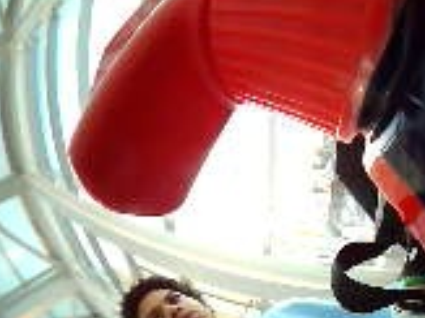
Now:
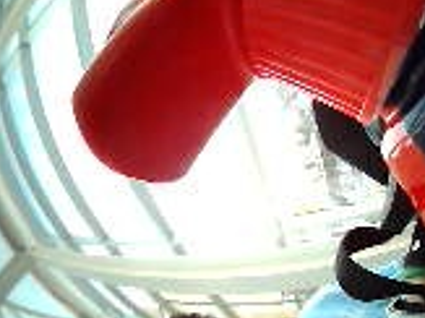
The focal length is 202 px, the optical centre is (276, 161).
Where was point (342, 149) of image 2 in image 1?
[352, 183]
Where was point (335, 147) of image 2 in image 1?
[346, 179]
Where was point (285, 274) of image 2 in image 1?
[261, 281]
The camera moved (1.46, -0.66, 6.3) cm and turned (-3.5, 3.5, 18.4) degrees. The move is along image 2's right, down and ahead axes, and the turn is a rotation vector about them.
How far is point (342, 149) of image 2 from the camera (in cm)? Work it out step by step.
Same point in image 1: (352, 183)
Lens distortion: small
Corrected for the turn = (352, 183) rotated by (3.5, -3.5, -18.4) degrees = (339, 148)
Parallax in x = 339 - 342 = -3 px, too small to triangulate
Estimated depth ≈ 72.9 cm
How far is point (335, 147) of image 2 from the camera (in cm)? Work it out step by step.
Same point in image 1: (346, 179)
Lens distortion: small
Corrected for the turn = (346, 179) rotated by (3.5, -3.5, -18.4) degrees = (333, 146)
Parallax in x = 333 - 335 = -2 px, too small to triangulate
Estimated depth ≈ 74.4 cm
